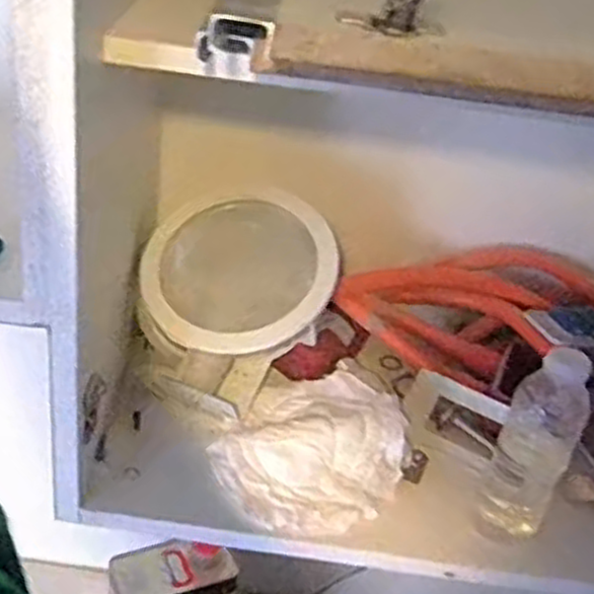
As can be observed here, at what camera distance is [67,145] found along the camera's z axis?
0.50m

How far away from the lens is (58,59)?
0.47 metres

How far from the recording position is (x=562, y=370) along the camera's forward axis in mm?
618

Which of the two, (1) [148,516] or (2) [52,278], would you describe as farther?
(1) [148,516]

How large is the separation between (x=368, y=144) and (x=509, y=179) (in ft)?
0.51

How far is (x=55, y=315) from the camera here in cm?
56.8

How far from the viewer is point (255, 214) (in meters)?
0.78

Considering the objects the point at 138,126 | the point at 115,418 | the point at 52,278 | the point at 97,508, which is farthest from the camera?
the point at 138,126

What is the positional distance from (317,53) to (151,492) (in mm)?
406

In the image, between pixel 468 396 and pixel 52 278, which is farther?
pixel 468 396

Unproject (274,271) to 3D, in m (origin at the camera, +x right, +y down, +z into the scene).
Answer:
(-0.022, -0.024, 0.775)

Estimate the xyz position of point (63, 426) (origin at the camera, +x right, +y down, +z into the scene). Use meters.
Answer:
(-0.185, 0.102, 0.626)

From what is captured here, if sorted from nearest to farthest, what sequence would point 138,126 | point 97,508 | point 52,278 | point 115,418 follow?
1. point 52,278
2. point 97,508
3. point 115,418
4. point 138,126

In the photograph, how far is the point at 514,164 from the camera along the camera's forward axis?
88.4 centimetres

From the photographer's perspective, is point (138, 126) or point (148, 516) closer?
point (148, 516)

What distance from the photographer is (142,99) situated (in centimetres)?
82.5

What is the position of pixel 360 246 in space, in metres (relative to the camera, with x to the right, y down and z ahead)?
(0.073, -0.058, 0.963)

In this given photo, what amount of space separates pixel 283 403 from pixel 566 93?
1.381 ft

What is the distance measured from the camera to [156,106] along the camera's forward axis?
833mm

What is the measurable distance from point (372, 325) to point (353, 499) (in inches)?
8.14

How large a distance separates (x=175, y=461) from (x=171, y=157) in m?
0.35

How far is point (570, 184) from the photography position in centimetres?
87.2

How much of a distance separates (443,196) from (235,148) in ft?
0.78
